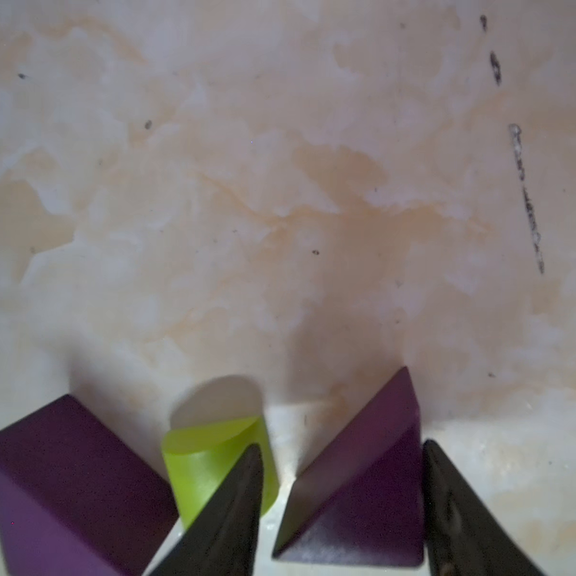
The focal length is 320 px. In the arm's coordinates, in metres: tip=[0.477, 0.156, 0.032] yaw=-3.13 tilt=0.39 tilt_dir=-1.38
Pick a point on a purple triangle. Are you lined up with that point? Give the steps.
Purple triangle: pixel (85, 510)
Going straight down, the gripper lands at: (336, 469)
Gap right in the image ≈ -0.072 m
Gap up in the image ≈ -0.011 m
Image right, in the arm's axes = (cos(yaw), sin(yaw)) = (cos(-3.13), sin(-3.13)) = (-1.000, -0.012)
Image up, in the arm's axes = (-sin(yaw), cos(yaw)) = (0.012, -1.000)
Move = gap right · image right + gap up · image up = -0.072 · (-1.000, -0.012) + (-0.011) · (0.012, -1.000) = (0.072, 0.012) m
Target = tip + move = (0.477, 0.156) + (0.072, 0.012) = (0.549, 0.168) m
Distance to move = √(0.072² + 0.012²) = 0.073 m
Lined up (within 0.02 m)? 0.073 ≥ 0.02, so no
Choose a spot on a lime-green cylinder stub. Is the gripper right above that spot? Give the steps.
Lime-green cylinder stub: pixel (203, 450)
Going straight down, the gripper lands at: (336, 469)
Gap right in the image ≈ -0.040 m
Gap up in the image ≈ 0.003 m
Image right, in the arm's axes = (cos(yaw), sin(yaw)) = (cos(-3.13), sin(-3.13)) = (-1.000, -0.012)
Image up, in the arm's axes = (-sin(yaw), cos(yaw)) = (0.012, -1.000)
Move = gap right · image right + gap up · image up = -0.040 · (-1.000, -0.012) + 0.003 · (0.012, -1.000) = (0.040, -0.003) m
Target = tip + move = (0.477, 0.156) + (0.040, -0.003) = (0.517, 0.153) m
Distance to move = √(0.040² + (-0.003)²) = 0.040 m
Lined up (within 0.02 m)? 0.040 ≥ 0.02, so no
